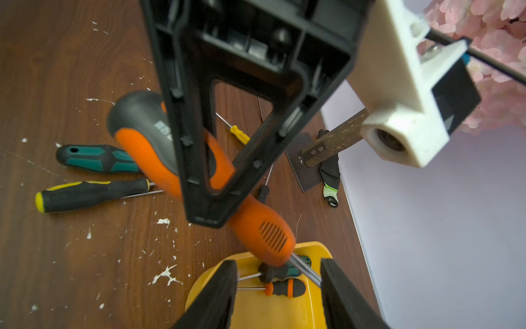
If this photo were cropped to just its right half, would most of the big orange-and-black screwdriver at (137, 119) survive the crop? No.
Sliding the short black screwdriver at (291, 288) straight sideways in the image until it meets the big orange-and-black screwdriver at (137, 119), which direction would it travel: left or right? Left.
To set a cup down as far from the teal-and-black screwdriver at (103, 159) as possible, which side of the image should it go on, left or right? Right.
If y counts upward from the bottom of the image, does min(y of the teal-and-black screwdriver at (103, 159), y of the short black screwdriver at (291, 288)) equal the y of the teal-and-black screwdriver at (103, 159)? No.
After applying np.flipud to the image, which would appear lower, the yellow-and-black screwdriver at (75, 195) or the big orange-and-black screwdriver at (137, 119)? The big orange-and-black screwdriver.
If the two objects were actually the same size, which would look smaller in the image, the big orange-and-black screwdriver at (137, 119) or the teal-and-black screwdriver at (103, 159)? The teal-and-black screwdriver.
